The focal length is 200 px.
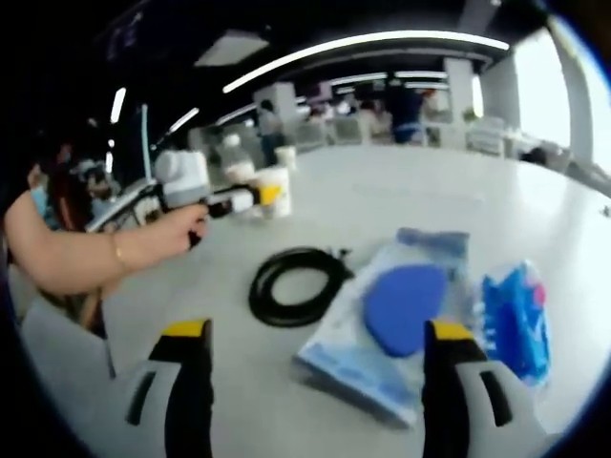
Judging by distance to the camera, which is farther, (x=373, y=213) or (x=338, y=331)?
(x=373, y=213)

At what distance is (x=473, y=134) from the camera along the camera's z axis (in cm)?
191.3

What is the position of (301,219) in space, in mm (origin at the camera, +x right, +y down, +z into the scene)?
(-24, -23, 365)

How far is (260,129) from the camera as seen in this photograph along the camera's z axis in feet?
10.425

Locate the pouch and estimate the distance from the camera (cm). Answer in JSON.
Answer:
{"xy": [401, 315], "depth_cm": 15.5}

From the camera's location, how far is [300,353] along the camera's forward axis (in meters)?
0.127

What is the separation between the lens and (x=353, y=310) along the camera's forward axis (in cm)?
17.8

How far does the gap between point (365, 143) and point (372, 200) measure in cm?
223.2

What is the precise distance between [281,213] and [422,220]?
243mm

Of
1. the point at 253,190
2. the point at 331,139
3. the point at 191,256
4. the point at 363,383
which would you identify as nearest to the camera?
the point at 363,383

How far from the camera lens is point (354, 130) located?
2.250m

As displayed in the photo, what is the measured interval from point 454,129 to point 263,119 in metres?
3.080

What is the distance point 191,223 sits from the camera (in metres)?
0.237

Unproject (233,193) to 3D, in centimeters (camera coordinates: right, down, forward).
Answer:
(-11.8, -5.8, 27.6)

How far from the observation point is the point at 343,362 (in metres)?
0.126

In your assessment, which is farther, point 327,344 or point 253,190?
point 253,190

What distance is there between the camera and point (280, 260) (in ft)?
0.831

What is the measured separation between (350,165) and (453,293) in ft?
1.810
